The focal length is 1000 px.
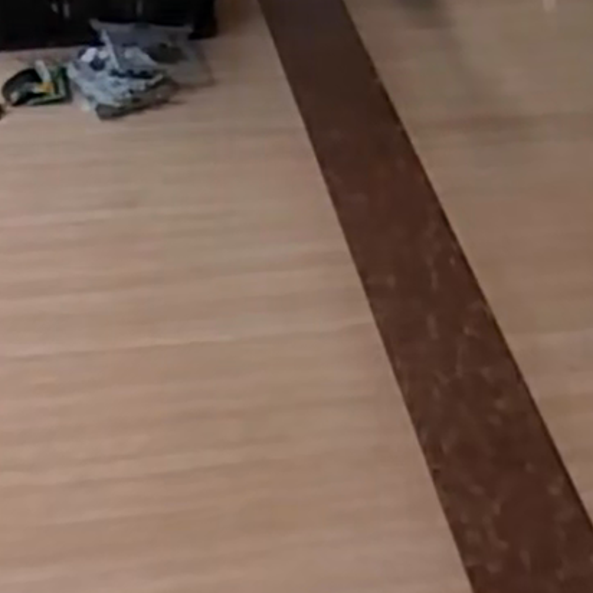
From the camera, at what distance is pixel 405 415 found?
1.17 metres

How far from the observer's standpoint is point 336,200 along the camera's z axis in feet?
4.63

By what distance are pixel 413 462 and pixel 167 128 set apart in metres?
0.65

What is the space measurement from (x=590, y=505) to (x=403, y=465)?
0.20 metres

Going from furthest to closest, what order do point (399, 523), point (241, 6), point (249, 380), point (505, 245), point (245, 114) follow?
1. point (241, 6)
2. point (245, 114)
3. point (505, 245)
4. point (249, 380)
5. point (399, 523)

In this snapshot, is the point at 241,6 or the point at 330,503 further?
the point at 241,6

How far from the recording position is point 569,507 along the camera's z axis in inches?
44.13

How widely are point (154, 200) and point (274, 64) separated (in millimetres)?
389

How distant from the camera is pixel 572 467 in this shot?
3.784 feet

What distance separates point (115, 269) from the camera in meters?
1.30

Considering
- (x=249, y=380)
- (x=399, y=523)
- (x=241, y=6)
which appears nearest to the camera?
(x=399, y=523)

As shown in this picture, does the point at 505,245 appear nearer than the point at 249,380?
No

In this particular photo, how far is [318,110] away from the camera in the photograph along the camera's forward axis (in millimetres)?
1535

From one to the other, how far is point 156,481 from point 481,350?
0.43 m

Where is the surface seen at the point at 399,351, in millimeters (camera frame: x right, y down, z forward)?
(123, 66, 1231)

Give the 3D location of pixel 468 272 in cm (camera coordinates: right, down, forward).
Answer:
(22.6, -3.3, 133.9)

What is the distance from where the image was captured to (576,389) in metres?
1.22

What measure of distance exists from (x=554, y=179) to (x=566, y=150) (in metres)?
0.07

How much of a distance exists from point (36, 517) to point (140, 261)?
39.4 cm

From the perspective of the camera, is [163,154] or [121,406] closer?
[121,406]

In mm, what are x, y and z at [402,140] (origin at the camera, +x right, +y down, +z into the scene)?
(160, -237, 1511)

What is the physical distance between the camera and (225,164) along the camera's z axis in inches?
56.68

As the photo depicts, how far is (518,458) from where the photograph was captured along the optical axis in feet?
3.77
